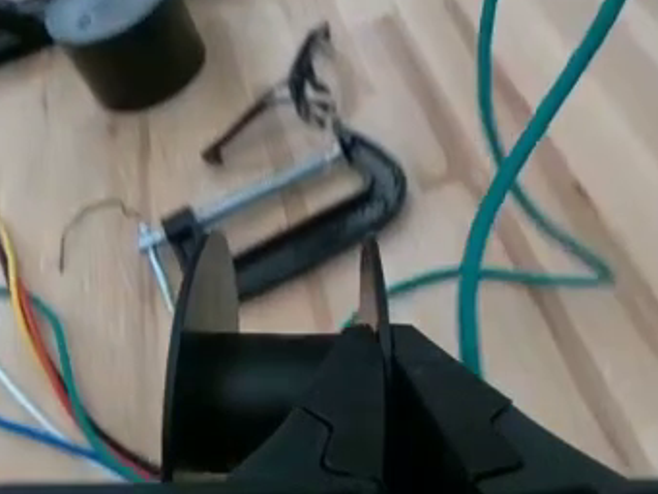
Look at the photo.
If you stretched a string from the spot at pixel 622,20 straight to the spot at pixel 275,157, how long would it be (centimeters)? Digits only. 26.1
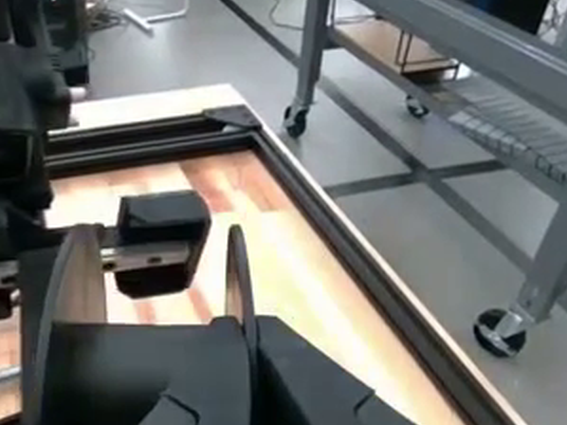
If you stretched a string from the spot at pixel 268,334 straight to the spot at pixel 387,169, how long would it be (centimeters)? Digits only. 229.4
